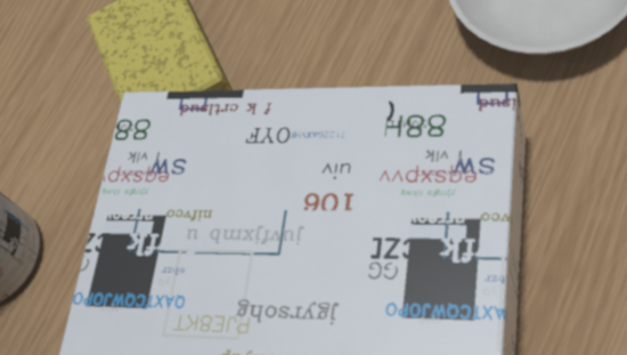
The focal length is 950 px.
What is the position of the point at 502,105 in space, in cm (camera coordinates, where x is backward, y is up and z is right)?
(-44.9, 3.4, 9.0)

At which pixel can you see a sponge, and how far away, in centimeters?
(156, 42), 56.4 centimeters

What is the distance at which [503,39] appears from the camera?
0.514 metres

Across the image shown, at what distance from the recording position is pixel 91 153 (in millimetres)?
572

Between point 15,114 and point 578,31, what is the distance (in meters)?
0.342

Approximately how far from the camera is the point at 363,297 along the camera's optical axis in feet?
1.396

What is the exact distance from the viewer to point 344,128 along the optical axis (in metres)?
0.468

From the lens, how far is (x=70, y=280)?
0.537 metres

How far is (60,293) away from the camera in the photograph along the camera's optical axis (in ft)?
1.754

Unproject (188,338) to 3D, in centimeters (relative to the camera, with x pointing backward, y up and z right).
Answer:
(-44.0, -7.4, -5.7)

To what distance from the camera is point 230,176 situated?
47.3 centimetres

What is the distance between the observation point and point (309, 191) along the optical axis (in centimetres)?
45.7
